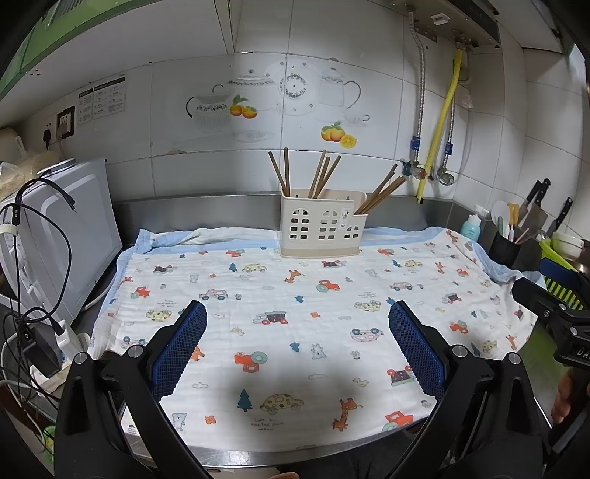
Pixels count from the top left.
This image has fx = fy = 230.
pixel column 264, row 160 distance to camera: 0.53 metres
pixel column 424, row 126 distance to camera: 0.56 metres
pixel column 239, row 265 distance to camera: 0.47 metres
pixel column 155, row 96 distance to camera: 0.38 metres
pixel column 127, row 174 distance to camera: 0.45 metres
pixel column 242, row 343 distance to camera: 0.30 metres
